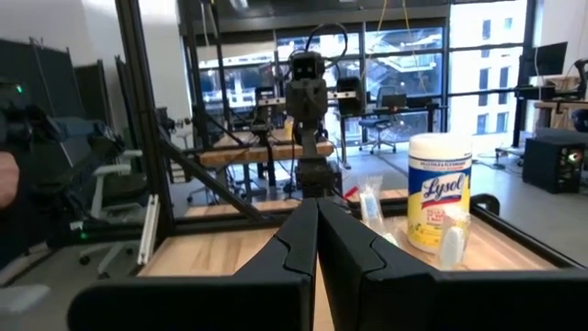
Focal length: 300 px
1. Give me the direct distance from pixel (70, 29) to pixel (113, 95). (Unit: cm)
around 74.7cm
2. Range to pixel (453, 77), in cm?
around 460.4cm
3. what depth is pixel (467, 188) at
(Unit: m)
around 0.516m
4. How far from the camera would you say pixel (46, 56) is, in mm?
around 2791mm
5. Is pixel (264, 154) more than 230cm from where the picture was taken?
no
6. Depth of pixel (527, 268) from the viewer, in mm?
around 485mm
